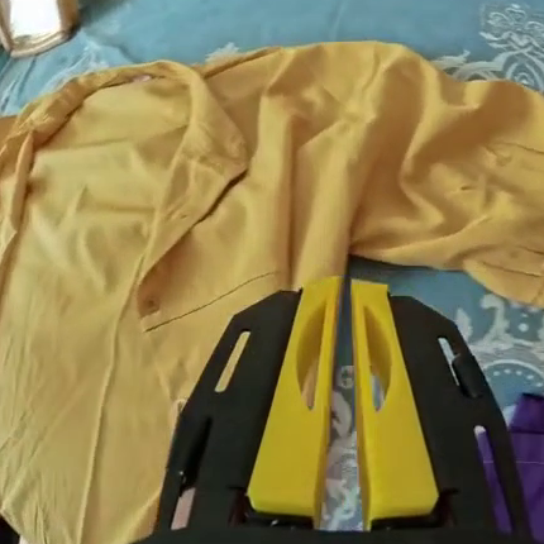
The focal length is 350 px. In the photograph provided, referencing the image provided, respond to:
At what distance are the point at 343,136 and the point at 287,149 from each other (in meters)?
0.059

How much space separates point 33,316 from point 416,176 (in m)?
0.522

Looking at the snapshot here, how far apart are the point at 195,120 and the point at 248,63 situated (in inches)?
4.61

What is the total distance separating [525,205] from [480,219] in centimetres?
5.0

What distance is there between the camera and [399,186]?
313 mm

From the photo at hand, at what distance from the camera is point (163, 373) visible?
346 millimetres

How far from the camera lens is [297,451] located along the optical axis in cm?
6.6

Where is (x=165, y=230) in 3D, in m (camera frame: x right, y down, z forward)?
(-0.116, -0.044, 0.380)

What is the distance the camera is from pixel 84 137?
1.819 ft

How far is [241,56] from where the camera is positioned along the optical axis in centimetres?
45.5

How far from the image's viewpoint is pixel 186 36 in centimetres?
56.7

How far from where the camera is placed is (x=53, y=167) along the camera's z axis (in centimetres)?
55.5

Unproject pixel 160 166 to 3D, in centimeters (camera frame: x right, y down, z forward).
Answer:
(-14.8, -13.5, 44.7)

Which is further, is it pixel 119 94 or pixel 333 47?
pixel 119 94

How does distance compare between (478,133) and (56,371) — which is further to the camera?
(56,371)

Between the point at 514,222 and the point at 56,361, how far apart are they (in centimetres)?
53.5

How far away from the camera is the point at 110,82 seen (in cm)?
54.5

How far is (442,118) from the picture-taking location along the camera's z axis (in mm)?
303

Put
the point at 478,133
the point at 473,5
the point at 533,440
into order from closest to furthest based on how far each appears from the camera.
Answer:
the point at 533,440 → the point at 478,133 → the point at 473,5

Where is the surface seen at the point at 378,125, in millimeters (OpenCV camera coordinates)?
(98, -142, 315)

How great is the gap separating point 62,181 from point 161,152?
0.682ft

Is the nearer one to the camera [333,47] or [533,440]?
[533,440]

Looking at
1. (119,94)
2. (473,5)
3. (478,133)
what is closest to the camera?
(478,133)
